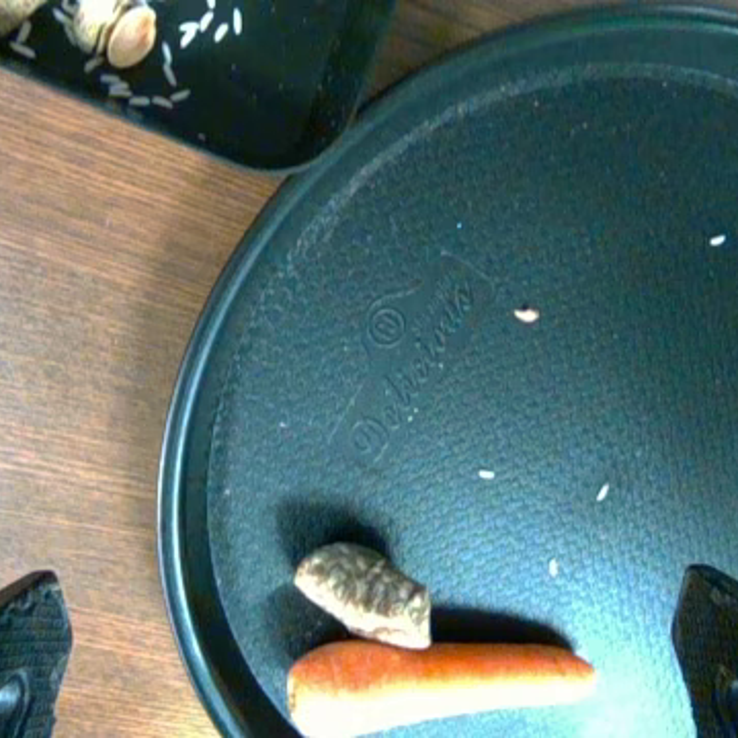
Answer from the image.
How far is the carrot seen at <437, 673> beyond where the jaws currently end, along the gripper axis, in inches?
About 4.4 in.

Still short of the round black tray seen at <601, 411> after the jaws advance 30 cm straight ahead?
No.

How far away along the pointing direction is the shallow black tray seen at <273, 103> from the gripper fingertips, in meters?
About 0.167 m.

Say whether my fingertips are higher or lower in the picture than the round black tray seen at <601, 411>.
Lower.

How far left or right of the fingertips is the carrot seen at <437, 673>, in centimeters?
2.4 cm right.

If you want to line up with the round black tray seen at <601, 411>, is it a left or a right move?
Right.

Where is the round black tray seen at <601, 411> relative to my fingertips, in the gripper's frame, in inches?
3.6 in right, 2.4 in down and 6.6 in forward.

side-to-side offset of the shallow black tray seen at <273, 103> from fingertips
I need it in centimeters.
3.4 cm left.

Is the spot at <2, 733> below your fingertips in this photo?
Yes.

